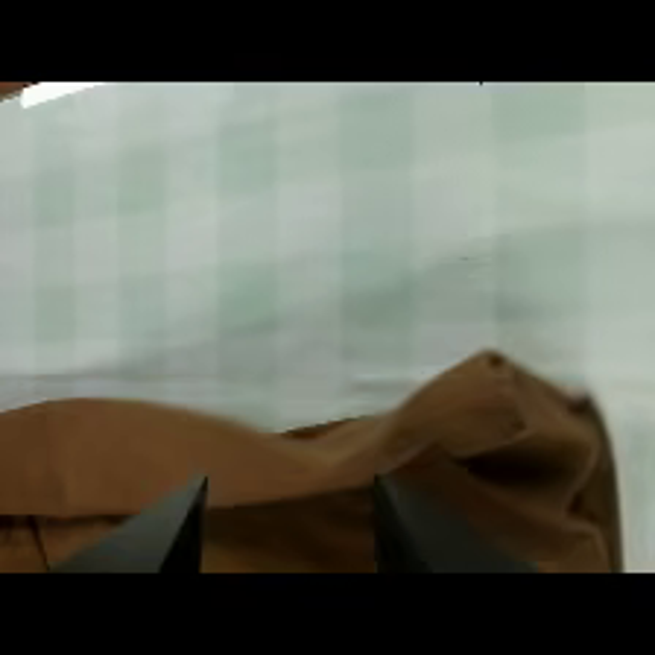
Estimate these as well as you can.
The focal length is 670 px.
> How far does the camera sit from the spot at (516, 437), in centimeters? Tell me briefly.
The spot at (516, 437) is at a depth of 28.4 cm.
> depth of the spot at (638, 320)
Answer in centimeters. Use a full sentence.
From the viewpoint of this photo, the spot at (638, 320) is 28.0 cm away.
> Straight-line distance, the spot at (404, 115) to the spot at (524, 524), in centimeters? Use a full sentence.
The direct distance between the spot at (404, 115) and the spot at (524, 524) works out to 20.4 cm.
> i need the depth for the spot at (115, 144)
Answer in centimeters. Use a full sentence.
The range from the camera to the spot at (115, 144) is 43.6 cm.
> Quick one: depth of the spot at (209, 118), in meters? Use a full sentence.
The camera sees the spot at (209, 118) at a depth of 0.398 m.
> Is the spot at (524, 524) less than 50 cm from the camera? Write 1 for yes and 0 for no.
1
